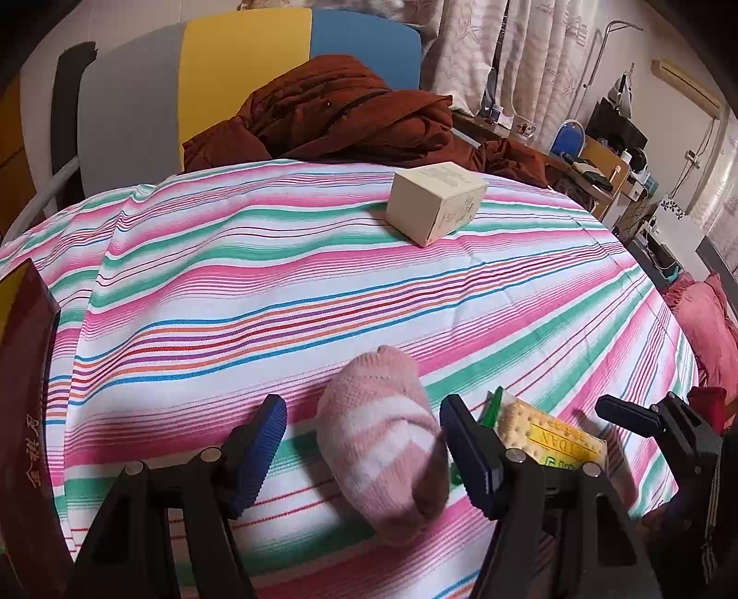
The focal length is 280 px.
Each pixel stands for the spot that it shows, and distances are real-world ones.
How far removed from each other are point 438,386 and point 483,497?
88mm

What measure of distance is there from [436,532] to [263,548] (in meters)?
0.076

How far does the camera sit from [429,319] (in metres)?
0.182

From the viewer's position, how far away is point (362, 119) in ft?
0.839

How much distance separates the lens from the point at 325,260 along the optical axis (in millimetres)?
197

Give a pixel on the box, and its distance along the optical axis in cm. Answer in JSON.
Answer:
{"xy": [436, 203], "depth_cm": 20.1}

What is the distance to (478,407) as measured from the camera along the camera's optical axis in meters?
0.146

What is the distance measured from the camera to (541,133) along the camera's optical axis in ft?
3.303

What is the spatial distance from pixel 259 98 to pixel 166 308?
354 millimetres

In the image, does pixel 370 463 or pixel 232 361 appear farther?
pixel 232 361

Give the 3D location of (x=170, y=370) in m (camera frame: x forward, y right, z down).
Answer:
(0.120, -0.099, 0.025)

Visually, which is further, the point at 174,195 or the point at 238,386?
the point at 174,195

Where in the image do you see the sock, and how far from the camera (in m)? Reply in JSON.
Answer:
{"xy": [385, 443], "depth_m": 0.086}

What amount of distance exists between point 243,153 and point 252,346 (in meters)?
0.308

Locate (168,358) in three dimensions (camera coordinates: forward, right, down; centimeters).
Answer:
(12.2, -10.2, 1.9)

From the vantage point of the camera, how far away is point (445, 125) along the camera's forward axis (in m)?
0.306

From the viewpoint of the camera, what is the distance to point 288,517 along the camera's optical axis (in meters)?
0.096

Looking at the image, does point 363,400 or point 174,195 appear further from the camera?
point 174,195

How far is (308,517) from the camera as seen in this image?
9.8 cm
